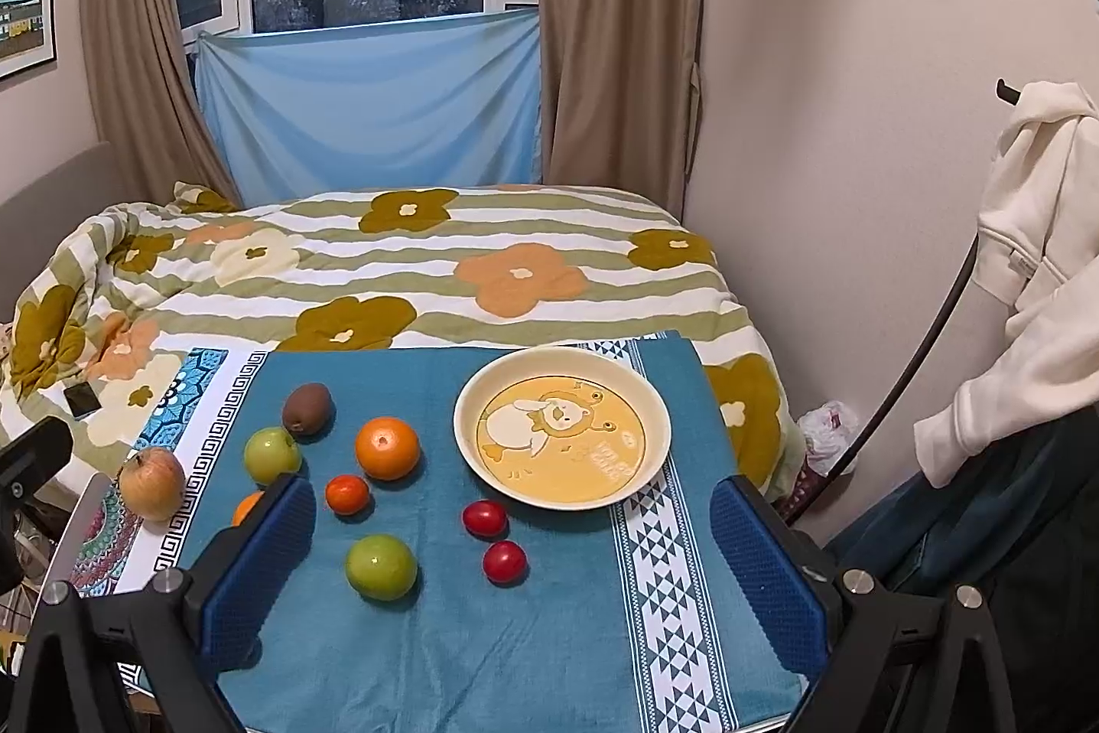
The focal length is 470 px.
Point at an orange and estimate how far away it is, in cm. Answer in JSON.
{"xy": [387, 445], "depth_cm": 38.7}
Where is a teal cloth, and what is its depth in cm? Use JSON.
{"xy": [463, 673], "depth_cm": 27.2}
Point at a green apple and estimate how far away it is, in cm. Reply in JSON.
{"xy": [383, 570], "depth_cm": 29.7}
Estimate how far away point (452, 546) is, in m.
0.355
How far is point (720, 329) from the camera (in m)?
0.840
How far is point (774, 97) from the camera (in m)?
0.899
